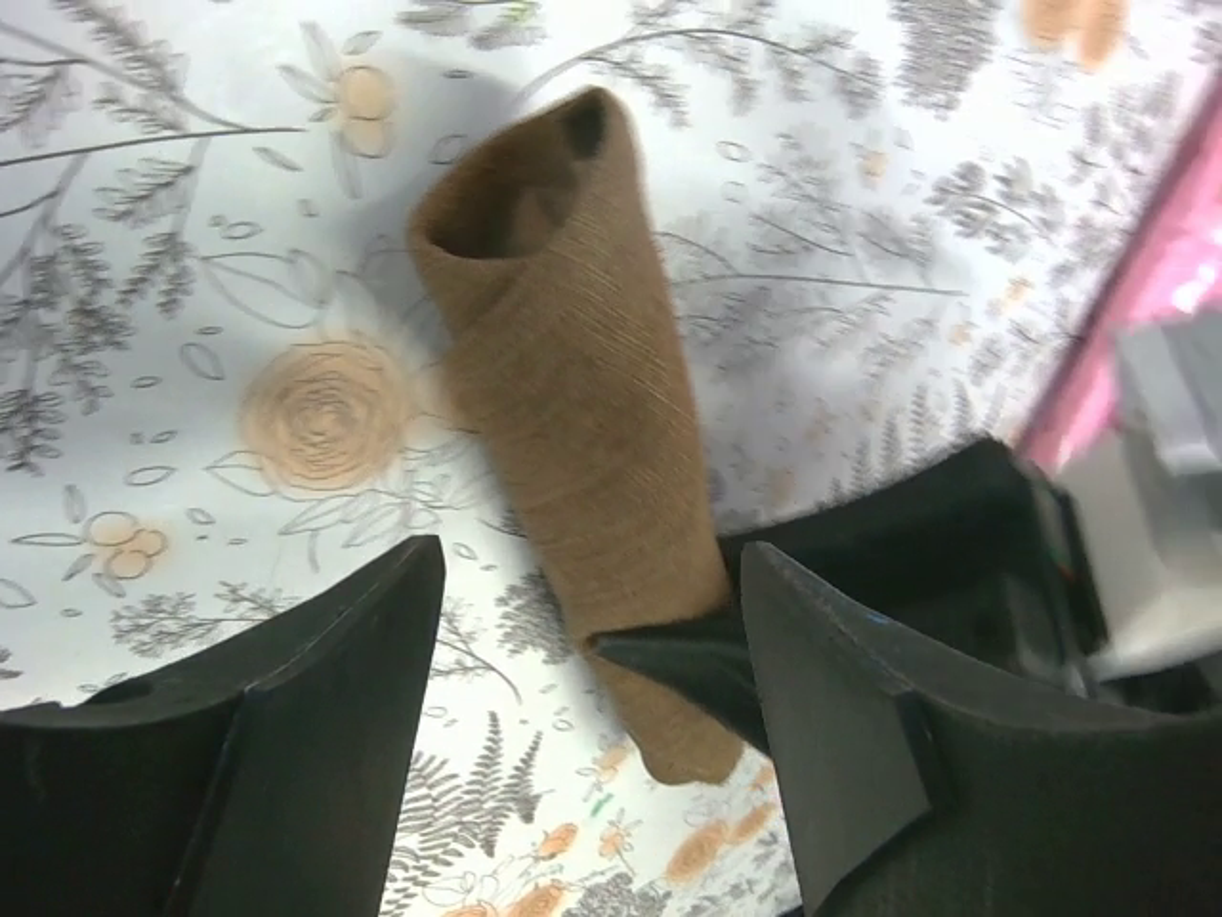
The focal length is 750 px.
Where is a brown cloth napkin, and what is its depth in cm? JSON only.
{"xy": [531, 300], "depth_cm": 15.2}
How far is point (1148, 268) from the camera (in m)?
0.37
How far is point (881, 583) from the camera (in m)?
0.21
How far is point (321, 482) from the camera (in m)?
0.18
